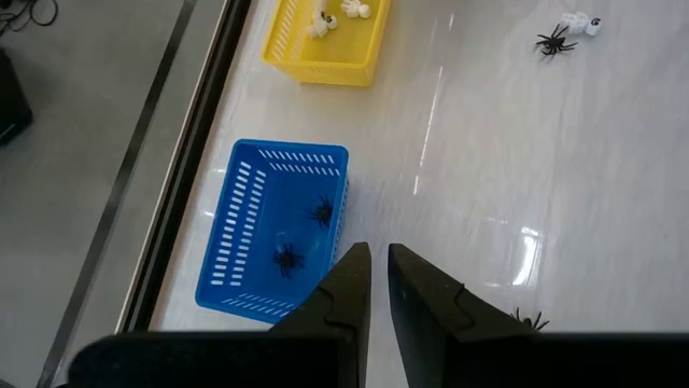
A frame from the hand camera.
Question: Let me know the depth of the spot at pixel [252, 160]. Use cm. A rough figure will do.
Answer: 34 cm, roughly.

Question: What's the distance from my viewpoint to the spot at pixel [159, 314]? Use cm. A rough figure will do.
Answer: Depth: 37 cm.

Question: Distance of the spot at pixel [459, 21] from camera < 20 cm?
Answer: No.

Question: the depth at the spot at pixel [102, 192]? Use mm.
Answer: Approximately 1582 mm.

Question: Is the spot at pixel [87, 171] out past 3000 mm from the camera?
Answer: No.

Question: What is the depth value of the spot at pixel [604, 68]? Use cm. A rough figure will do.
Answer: I'd say 31 cm.

